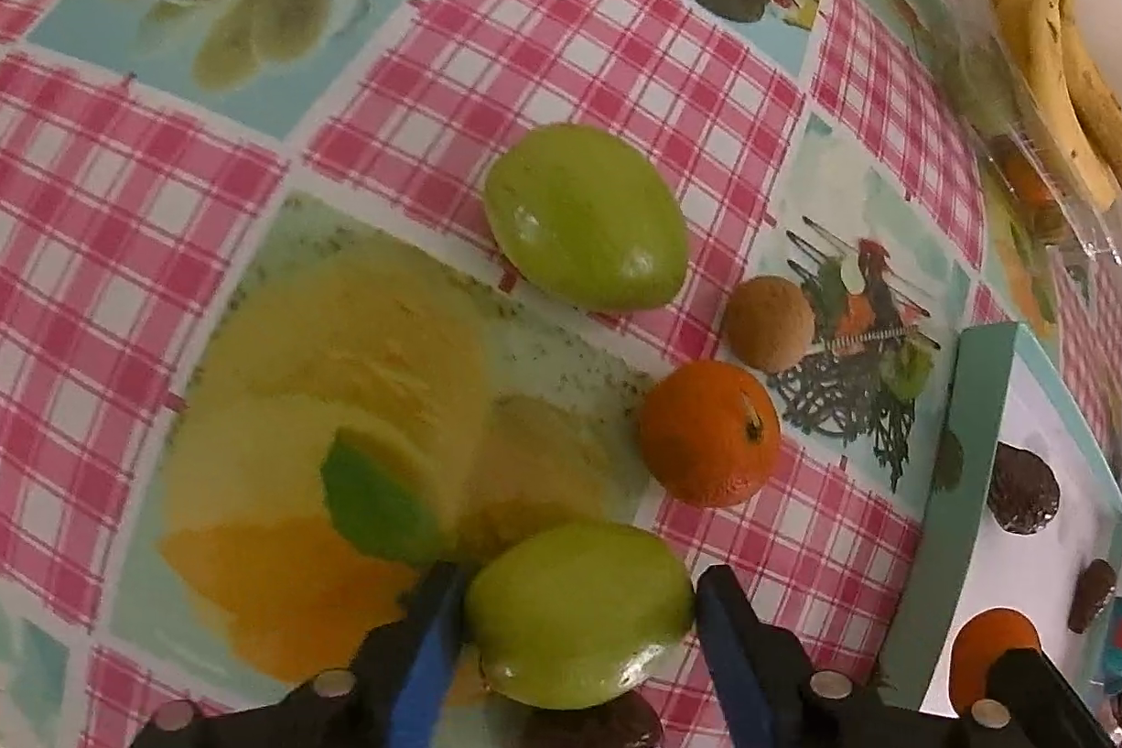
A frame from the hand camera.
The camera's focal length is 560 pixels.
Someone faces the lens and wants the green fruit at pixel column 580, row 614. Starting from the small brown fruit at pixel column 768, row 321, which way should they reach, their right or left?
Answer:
Right
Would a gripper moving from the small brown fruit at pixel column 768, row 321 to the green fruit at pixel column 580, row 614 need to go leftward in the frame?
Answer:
Yes
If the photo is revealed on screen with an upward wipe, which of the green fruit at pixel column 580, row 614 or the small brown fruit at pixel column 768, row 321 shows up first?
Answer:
The green fruit
